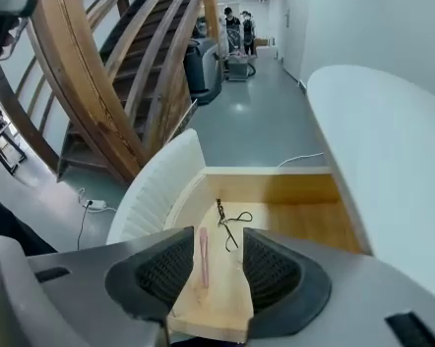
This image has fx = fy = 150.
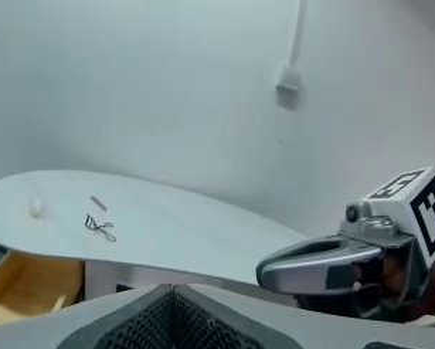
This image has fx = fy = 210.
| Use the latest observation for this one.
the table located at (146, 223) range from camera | 0.6 m |
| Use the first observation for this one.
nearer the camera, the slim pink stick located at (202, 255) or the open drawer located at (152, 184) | the open drawer |
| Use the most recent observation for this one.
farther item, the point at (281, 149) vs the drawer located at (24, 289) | the point at (281, 149) |
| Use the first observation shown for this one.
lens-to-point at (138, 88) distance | 0.6 m |
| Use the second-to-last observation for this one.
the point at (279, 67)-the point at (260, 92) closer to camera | the point at (260, 92) |
